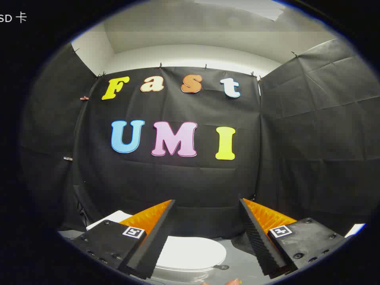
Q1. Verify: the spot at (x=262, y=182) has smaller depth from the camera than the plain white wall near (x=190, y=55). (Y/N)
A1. Y

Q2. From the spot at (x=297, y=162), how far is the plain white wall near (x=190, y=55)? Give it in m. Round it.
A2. roughly 2.28 metres

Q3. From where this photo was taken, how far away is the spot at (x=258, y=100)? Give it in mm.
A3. Roughly 1119 millimetres.

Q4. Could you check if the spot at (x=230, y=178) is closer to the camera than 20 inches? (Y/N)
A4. N

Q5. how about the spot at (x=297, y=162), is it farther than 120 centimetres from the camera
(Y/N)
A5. N

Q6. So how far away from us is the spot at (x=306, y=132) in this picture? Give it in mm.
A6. 567 millimetres from the camera.

